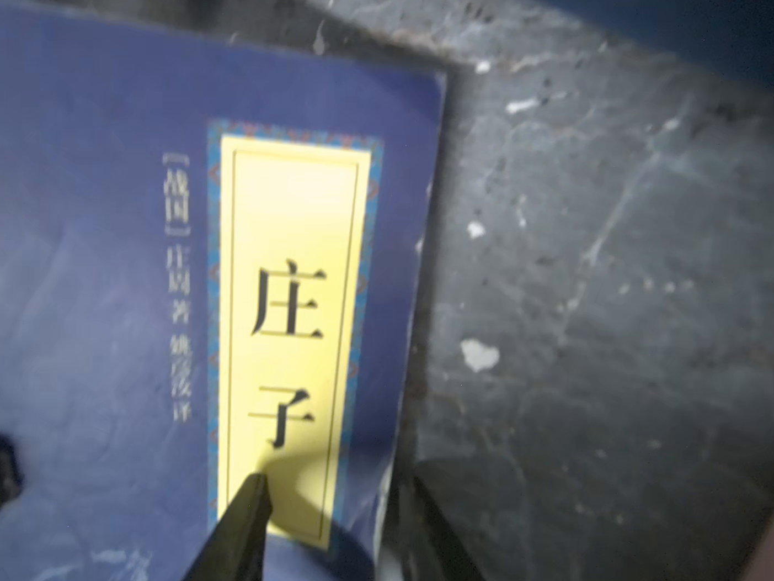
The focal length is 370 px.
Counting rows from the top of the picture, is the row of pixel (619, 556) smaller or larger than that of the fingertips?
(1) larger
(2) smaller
1
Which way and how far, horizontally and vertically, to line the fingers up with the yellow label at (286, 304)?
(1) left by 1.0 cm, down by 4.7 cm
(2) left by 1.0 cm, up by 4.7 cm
2
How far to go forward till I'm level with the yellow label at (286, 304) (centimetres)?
0.8 cm
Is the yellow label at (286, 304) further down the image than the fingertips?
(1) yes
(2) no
2
